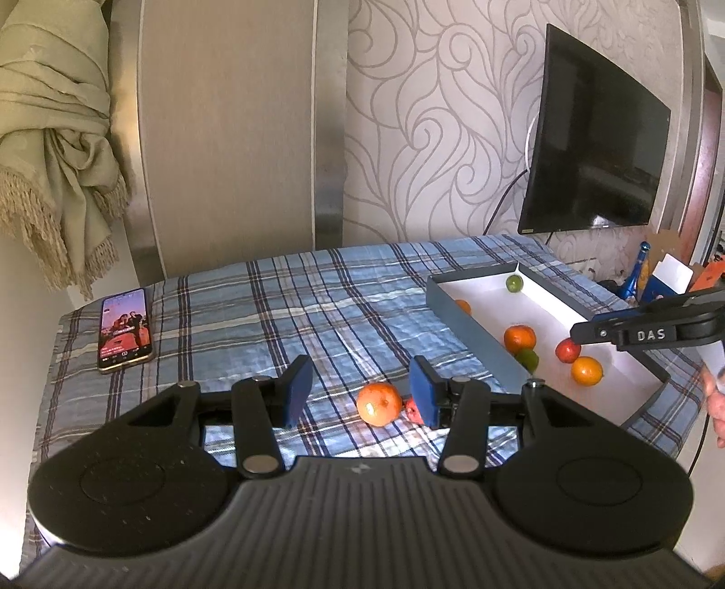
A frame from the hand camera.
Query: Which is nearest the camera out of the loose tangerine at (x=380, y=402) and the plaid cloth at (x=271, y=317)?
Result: loose tangerine
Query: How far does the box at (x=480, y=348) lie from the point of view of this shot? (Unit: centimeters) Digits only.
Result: 34.9
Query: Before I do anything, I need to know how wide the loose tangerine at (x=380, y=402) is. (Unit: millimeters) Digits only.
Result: 38
